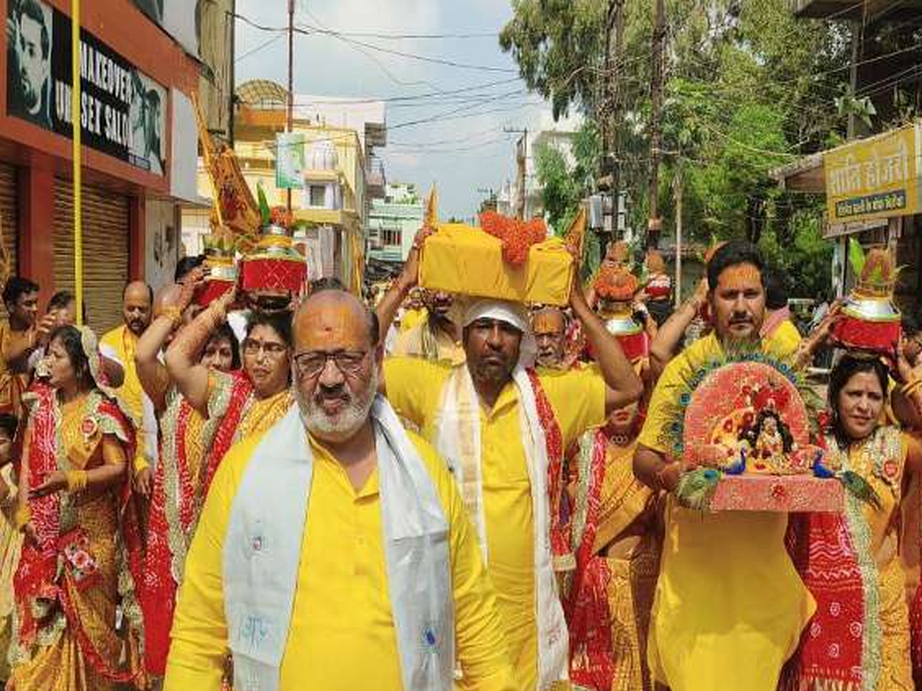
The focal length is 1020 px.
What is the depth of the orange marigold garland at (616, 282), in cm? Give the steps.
Opposite edges: (593, 282), (638, 282)
Actual size ≈ 25.3 cm
Apparent size = 638 - 593 = 45 px
Distance from the camera = focal length × actual size / apparent size = 1020 × 25.3 / 45 = 573.5 cm
